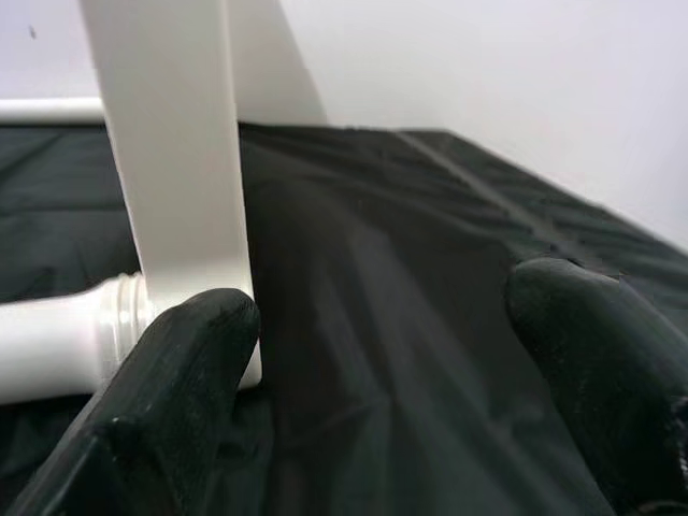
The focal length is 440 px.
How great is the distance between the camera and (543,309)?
3.29 inches

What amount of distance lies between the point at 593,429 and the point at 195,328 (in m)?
0.07

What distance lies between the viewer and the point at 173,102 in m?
0.15

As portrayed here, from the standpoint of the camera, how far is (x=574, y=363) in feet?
0.24

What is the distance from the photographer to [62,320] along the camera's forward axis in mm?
170

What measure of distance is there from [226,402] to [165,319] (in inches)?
0.77

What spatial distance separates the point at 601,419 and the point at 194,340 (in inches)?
2.59

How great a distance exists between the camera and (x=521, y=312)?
0.09 metres

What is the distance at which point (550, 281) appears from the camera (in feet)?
0.28

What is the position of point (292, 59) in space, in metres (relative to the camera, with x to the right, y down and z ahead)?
(-0.072, -0.270, 0.609)

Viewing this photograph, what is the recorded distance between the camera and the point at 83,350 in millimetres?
167

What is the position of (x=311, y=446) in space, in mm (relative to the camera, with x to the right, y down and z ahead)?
(-14, 79, 176)

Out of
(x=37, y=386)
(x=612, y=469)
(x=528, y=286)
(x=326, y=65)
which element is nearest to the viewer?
(x=612, y=469)

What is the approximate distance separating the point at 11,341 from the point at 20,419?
1.50 inches

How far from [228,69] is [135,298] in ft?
0.32

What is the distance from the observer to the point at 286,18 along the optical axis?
0.58 m

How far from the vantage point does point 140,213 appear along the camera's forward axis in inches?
6.37

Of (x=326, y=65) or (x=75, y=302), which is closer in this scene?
(x=75, y=302)

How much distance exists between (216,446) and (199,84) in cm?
12.2

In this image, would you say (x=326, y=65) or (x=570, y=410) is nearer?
(x=570, y=410)

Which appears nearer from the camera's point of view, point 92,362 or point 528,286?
point 528,286

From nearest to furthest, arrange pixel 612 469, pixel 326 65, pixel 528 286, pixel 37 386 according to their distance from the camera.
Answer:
pixel 612 469
pixel 528 286
pixel 37 386
pixel 326 65

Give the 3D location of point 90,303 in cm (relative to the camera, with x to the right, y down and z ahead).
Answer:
(-10.2, 2.0, 17.4)
